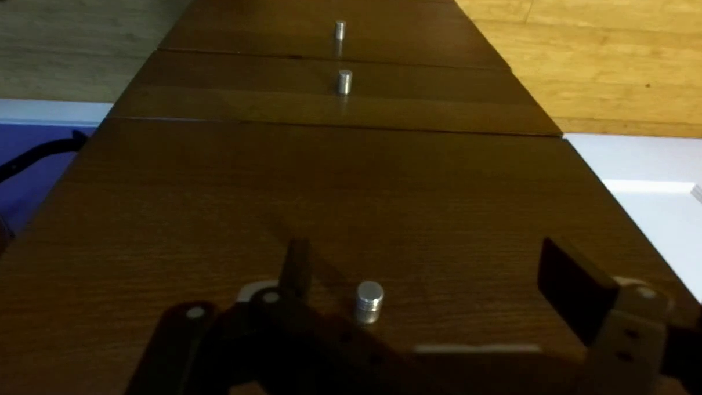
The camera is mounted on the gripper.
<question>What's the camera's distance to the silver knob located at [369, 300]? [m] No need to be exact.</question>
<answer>0.19 meters</answer>
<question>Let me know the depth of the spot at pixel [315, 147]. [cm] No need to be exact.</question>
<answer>30 centimeters</answer>
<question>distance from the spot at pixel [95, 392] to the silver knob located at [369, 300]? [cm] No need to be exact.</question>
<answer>11 centimeters</answer>
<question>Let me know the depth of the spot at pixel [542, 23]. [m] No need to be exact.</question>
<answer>1.03 meters</answer>
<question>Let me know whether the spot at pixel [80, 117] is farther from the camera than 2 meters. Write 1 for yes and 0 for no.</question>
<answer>0</answer>
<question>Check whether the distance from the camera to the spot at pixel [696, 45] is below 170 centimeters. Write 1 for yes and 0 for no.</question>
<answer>1</answer>
